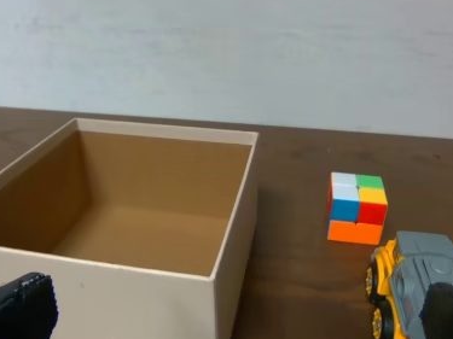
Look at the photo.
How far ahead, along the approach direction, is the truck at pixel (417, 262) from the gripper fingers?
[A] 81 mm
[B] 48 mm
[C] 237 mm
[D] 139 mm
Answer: [D]
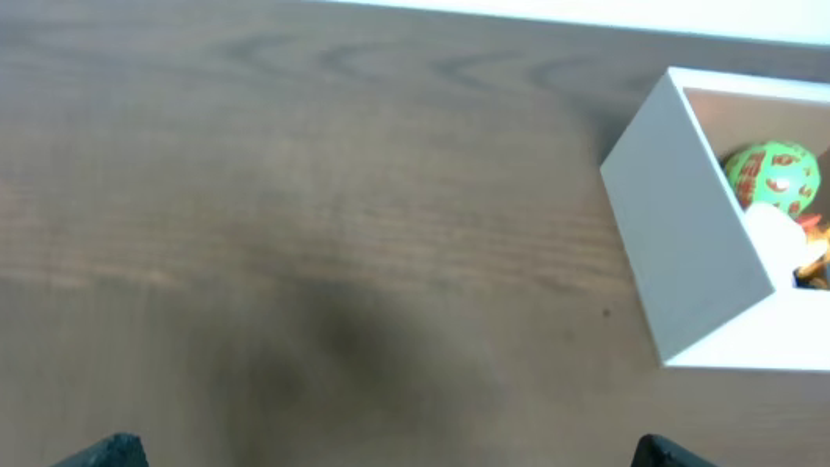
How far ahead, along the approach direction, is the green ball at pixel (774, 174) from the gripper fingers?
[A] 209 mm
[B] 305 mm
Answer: [B]
